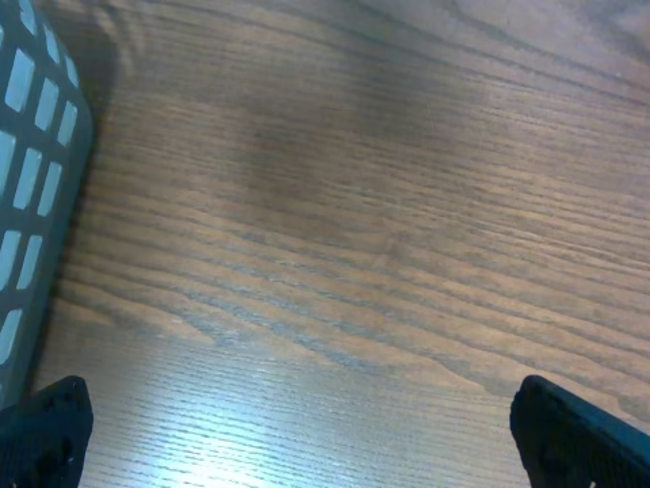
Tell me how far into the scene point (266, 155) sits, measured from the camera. 0.266 metres or so.
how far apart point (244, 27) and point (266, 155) About 0.084 metres, straight-line.
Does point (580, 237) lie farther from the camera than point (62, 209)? Yes.
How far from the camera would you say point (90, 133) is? It's roughly 0.246 metres from the lens.
